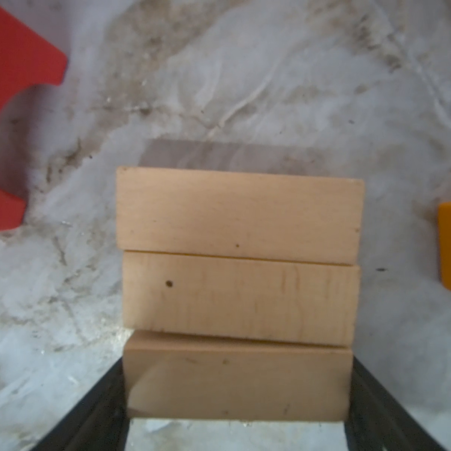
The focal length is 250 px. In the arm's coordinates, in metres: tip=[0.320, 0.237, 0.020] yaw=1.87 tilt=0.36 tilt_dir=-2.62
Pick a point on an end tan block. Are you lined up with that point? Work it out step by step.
End tan block: pixel (237, 390)
Going straight down, the gripper lands at: (234, 368)
Error right in the picture ≈ 0.002 m
Error up in the picture ≈ 0.002 m
Picture right, in the arm's axes = (cos(yaw), sin(yaw)) = (cos(1.87), sin(1.87)) = (-0.295, 0.956)
Picture up, in the arm's axes = (-sin(yaw), cos(yaw)) = (-0.956, -0.295)
Move = error right × picture right + error up × picture up = 0.002 × (-0.295, 0.956) + 0.002 × (-0.956, -0.295) = (-0.003, 0.001) m
Goal = tip + move = (0.320, 0.237) + (-0.003, 0.001) = (0.317, 0.238) m
Distance to move = √((-0.003)² + 0.001²) = 0.003 m
Lined up (within 0.02 m)? 0.003 < 0.02, so yes
